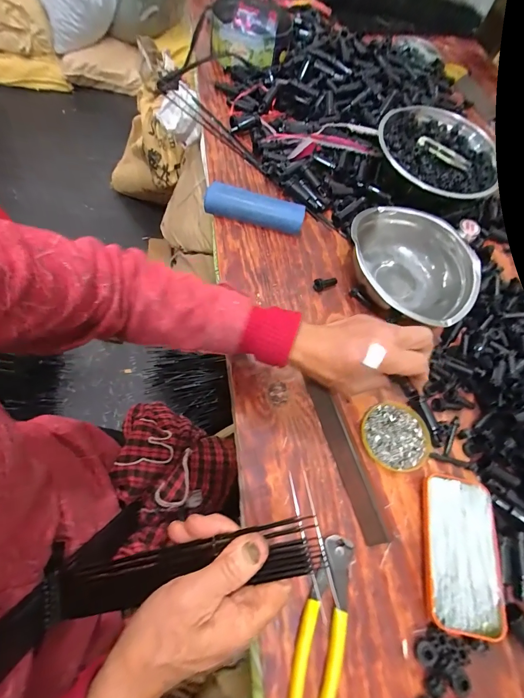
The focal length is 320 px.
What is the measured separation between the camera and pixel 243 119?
65.2 centimetres

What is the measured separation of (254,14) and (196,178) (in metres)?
0.381

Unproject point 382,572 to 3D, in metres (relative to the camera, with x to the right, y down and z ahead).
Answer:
(0.127, 0.237, 0.344)

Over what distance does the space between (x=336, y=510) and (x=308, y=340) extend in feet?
0.645

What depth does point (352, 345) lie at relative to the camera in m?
0.316

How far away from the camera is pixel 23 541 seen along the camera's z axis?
24.4 cm

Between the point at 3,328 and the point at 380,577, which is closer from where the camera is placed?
the point at 3,328

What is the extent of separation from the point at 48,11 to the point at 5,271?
8.033 feet

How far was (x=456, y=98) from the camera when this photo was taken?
2.988 ft

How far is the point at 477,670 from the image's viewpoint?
318 millimetres

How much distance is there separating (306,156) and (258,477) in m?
0.566

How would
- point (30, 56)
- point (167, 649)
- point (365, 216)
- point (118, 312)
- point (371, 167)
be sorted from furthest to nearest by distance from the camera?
point (30, 56) → point (371, 167) → point (365, 216) → point (118, 312) → point (167, 649)

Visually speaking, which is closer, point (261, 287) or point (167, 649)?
point (167, 649)

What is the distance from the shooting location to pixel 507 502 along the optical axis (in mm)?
382

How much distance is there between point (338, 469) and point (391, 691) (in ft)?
0.642

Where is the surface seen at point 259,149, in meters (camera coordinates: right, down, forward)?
(-0.005, -0.377, 0.611)

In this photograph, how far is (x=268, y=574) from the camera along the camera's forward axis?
0.237 meters

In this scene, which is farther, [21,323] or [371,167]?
[371,167]

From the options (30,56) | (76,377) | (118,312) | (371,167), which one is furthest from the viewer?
(30,56)

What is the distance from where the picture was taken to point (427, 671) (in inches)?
12.10

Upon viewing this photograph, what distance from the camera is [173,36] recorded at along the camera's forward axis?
6.048ft

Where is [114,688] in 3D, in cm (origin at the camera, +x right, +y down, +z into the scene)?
(-9.0, 20.8, 19.9)

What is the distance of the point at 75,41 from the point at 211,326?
2.380 meters
